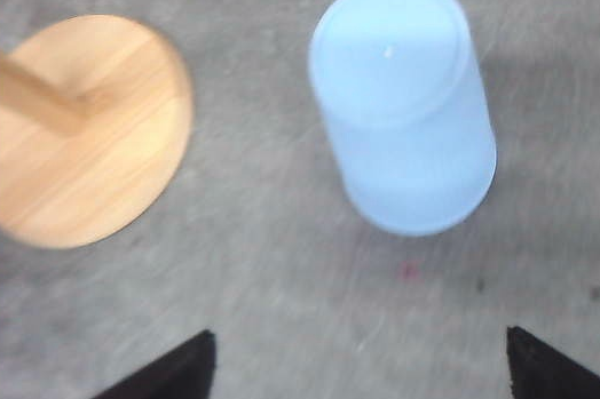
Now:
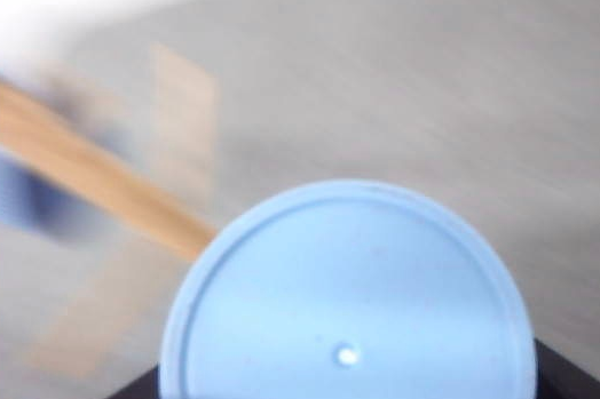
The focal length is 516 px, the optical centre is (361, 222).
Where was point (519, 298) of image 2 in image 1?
moved
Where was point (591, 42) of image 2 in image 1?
out of view
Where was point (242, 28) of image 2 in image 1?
out of view
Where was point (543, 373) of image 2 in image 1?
on the gripper
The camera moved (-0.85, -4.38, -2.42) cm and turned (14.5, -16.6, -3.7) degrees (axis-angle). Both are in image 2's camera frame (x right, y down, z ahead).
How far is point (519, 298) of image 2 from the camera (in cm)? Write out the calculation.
In image 1: it moved, so can't triangulate
Depth ≈ 8.4 cm
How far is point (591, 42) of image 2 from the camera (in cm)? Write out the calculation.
In image 1: out of view, so can't triangulate
Depth ≈ 38.5 cm
